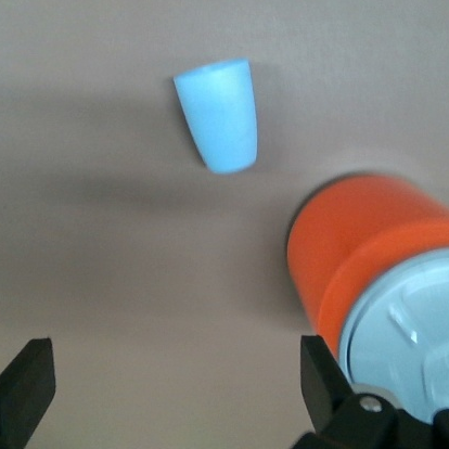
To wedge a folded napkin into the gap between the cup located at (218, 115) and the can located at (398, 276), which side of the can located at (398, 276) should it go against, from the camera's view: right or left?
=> left
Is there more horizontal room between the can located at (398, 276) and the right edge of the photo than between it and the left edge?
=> no
